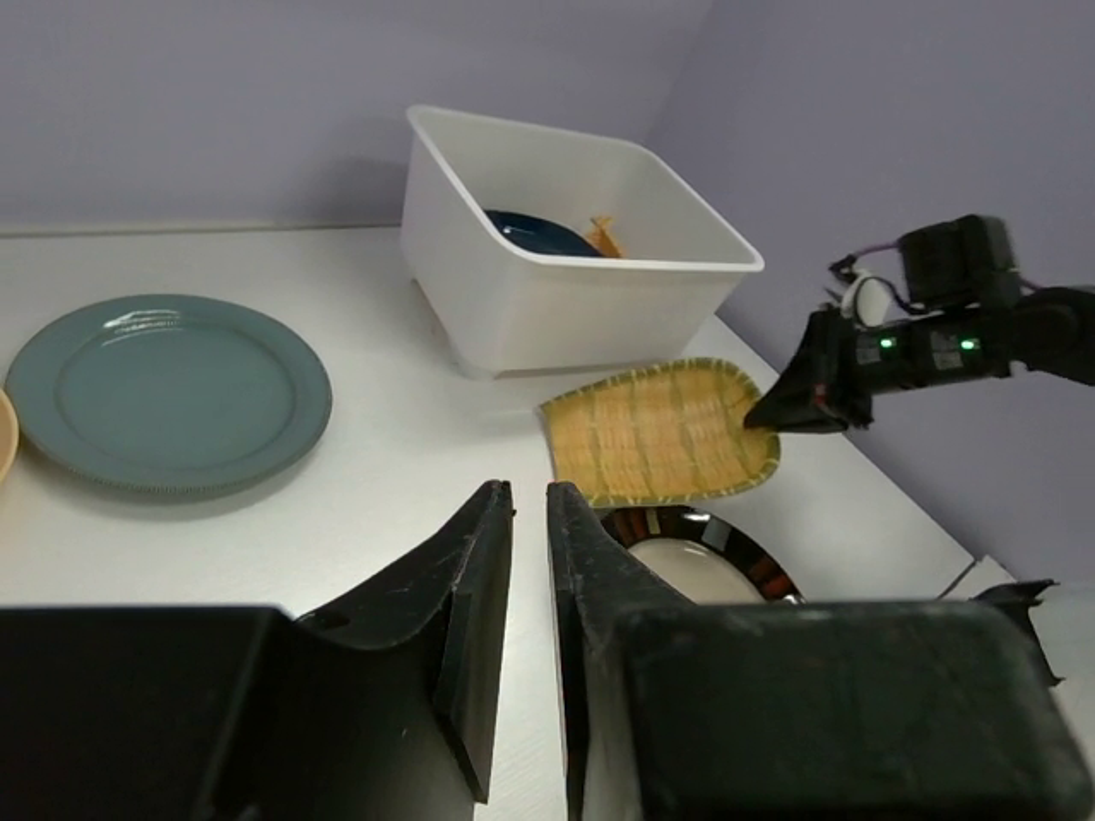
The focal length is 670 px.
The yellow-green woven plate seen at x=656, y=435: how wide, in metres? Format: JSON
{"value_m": 0.179}
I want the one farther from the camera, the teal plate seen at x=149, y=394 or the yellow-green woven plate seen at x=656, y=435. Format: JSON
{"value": "yellow-green woven plate"}
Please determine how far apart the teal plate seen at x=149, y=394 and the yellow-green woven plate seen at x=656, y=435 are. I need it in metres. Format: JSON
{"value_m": 0.426}
